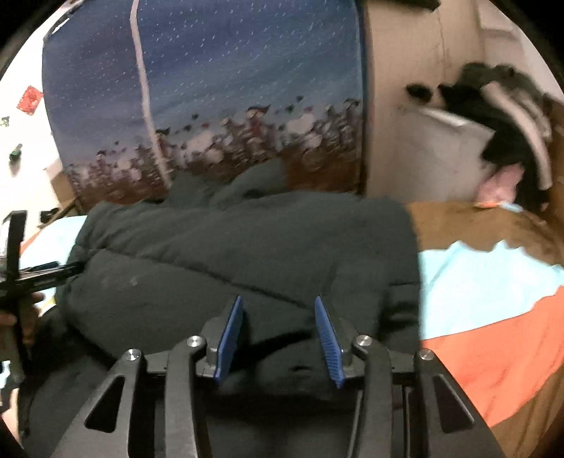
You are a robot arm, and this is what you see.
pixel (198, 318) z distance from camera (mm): 142
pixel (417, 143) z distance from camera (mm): 597
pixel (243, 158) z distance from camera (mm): 755
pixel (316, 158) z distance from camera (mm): 795
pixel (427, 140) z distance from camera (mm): 530
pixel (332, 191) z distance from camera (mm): 905
